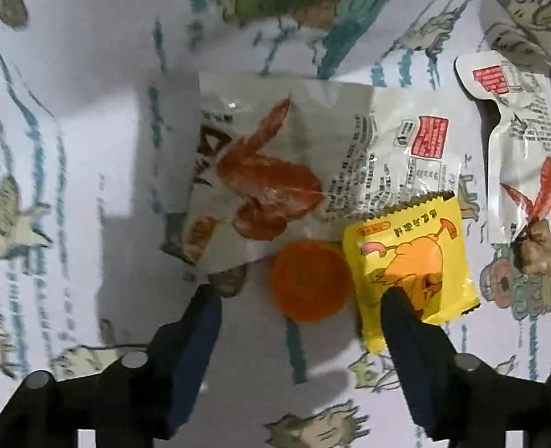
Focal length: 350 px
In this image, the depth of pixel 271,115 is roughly 11.1 centimetres.
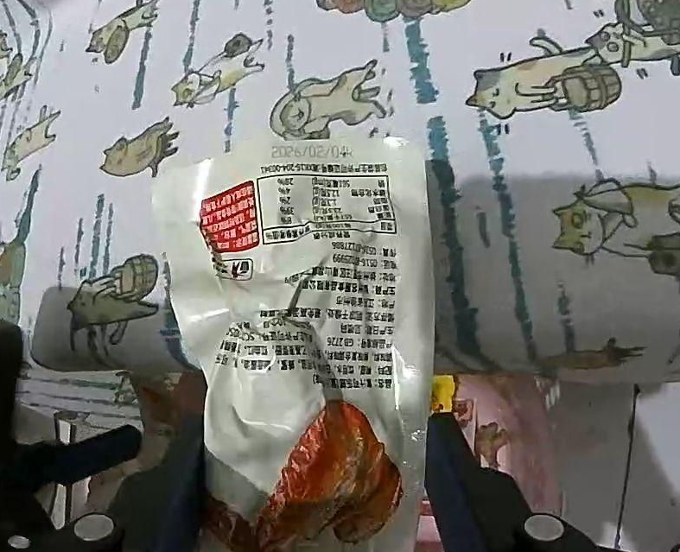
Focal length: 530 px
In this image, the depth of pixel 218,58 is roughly 21.8 centimetres.
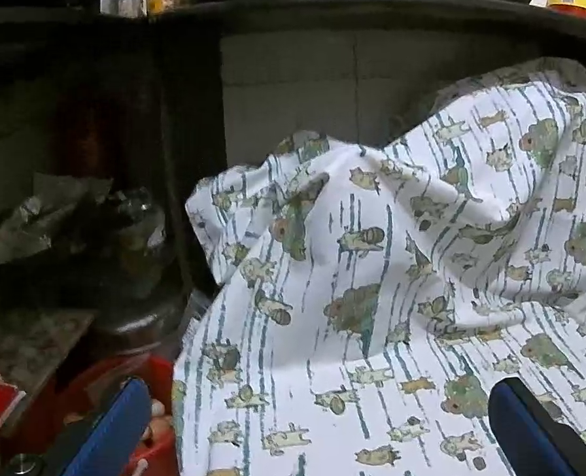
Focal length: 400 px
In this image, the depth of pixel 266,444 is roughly 38.3 centimetres.
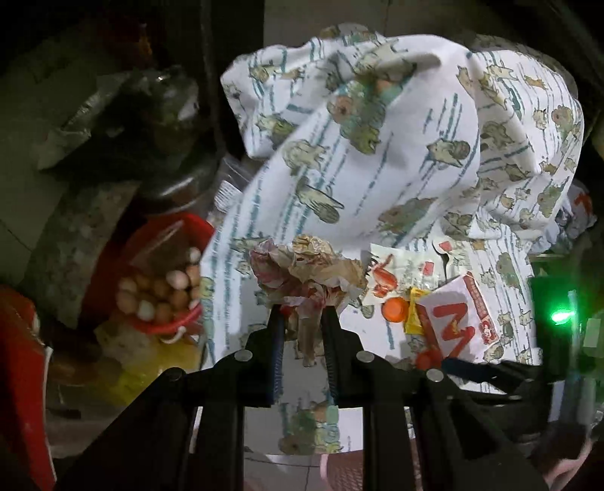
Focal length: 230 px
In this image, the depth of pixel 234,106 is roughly 31.0 centimetres.
